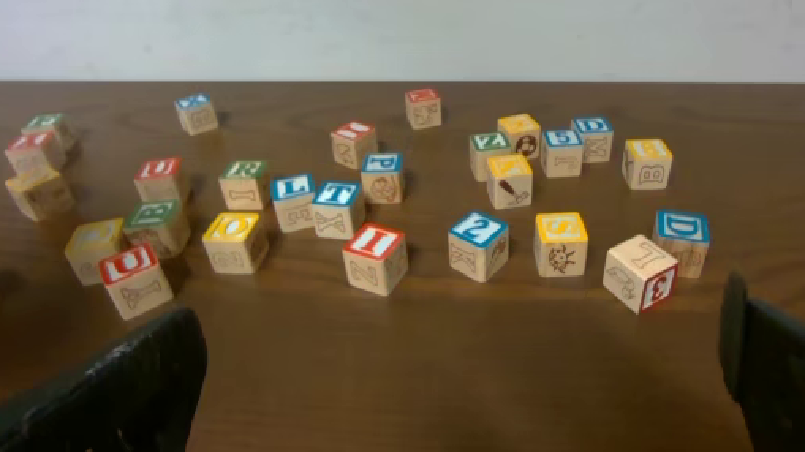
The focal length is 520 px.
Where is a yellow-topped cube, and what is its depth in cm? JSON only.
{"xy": [236, 245], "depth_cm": 33.3}
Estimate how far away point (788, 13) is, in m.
0.548
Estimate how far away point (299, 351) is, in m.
0.294
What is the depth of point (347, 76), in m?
0.633
